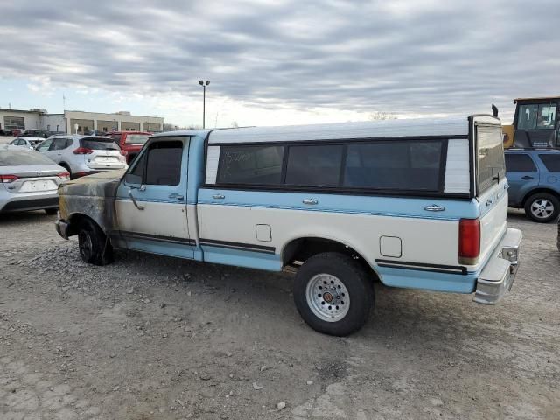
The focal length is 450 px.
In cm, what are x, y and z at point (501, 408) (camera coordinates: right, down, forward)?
(155, 138, 312)

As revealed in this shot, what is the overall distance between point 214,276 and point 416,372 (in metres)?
2.98

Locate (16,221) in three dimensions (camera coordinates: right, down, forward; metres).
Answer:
(-5.45, 0.24, 9.24)

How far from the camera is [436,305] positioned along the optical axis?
4.95 meters

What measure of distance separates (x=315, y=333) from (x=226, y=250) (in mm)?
1293

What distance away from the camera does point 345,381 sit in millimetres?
3465

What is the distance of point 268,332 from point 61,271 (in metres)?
3.25

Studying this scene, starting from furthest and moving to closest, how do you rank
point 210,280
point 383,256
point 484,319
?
1. point 210,280
2. point 484,319
3. point 383,256

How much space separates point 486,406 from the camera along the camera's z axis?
10.3 ft

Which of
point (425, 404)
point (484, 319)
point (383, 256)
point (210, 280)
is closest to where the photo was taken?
point (425, 404)

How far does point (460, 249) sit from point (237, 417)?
6.76 ft

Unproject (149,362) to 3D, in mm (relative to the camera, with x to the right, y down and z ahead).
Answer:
(-1089, 1271, 3725)

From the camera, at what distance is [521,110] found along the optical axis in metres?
14.9

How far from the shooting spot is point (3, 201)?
8.37m

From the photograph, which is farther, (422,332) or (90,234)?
(90,234)

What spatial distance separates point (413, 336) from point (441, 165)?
66.6 inches

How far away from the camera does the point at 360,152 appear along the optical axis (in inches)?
157

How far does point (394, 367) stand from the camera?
369cm

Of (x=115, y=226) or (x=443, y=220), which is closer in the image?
(x=443, y=220)

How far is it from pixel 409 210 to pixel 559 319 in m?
2.32

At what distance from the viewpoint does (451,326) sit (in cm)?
445

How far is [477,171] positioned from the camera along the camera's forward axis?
351cm

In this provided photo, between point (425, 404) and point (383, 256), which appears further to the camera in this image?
point (383, 256)
